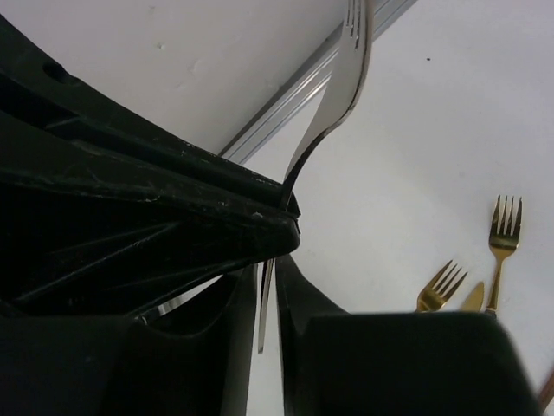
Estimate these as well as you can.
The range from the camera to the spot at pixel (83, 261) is 3.8 inches.
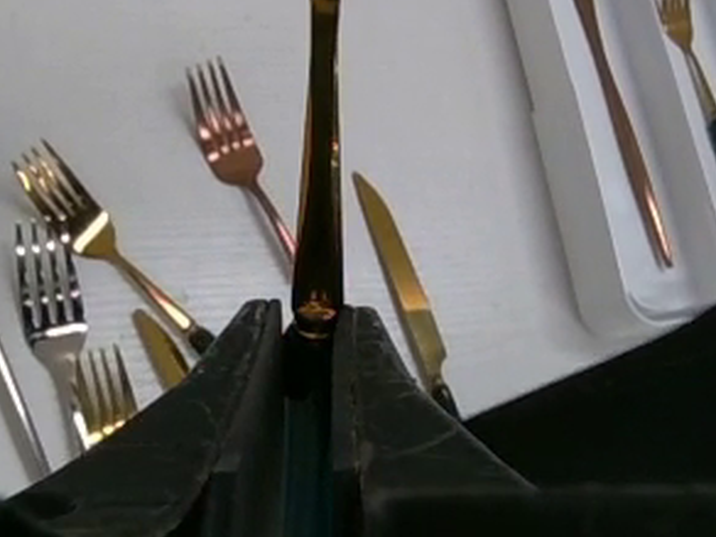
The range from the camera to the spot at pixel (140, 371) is 16.7 inches.
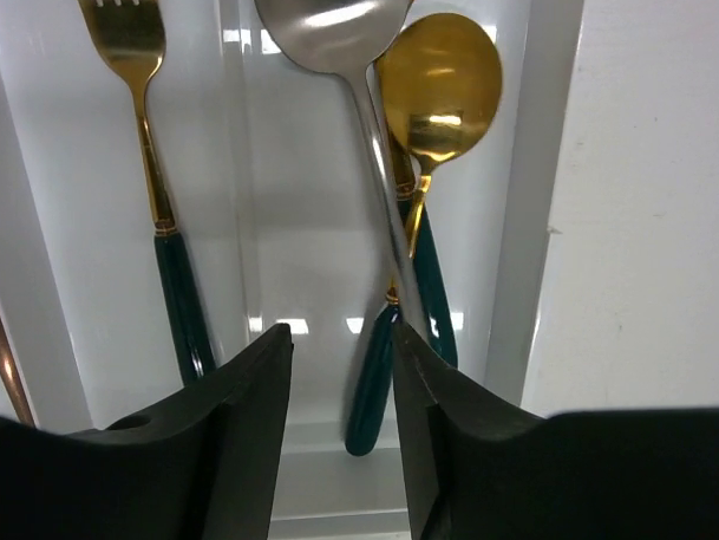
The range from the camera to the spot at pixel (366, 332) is 7.9 inches.
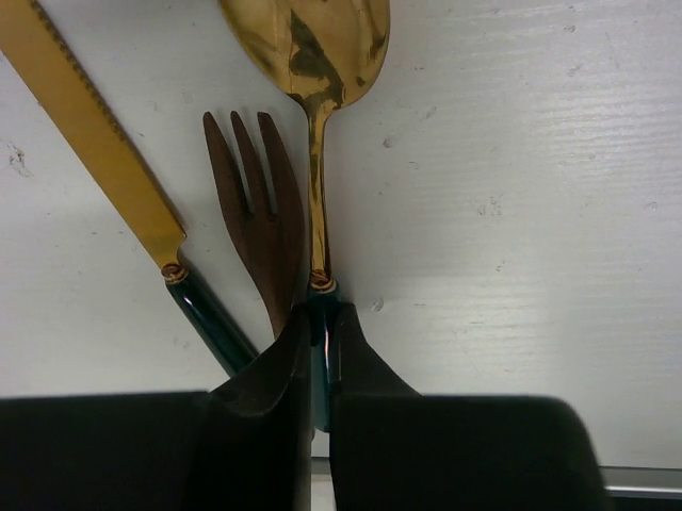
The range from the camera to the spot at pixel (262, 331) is 6.4 inches.
